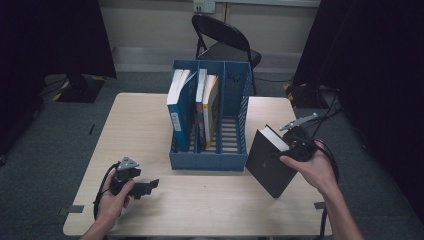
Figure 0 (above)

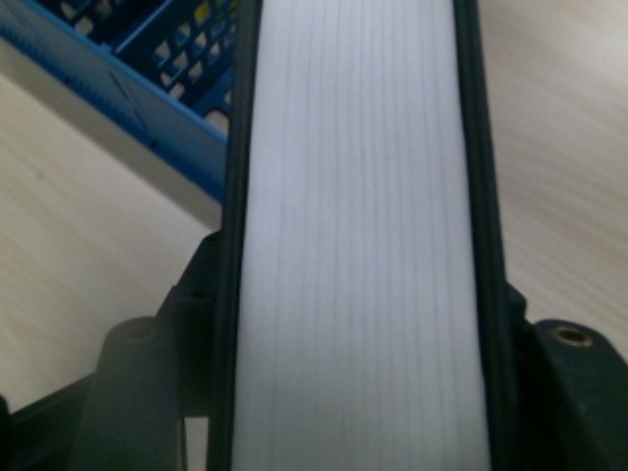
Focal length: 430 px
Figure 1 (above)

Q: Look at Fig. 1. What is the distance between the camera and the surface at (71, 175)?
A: 27.7 cm
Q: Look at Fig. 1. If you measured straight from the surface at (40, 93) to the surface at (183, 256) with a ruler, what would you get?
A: 16.1 cm
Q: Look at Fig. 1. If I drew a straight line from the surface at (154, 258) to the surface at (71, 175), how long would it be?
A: 8.3 cm
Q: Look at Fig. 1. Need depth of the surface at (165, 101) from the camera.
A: 18.7 cm
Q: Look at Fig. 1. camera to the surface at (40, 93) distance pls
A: 29.0 cm
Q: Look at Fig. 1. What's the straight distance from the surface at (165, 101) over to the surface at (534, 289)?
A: 24.0 cm
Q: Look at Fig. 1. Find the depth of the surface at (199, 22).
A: 24.2 cm
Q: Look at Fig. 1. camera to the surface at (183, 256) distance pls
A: 26.8 cm
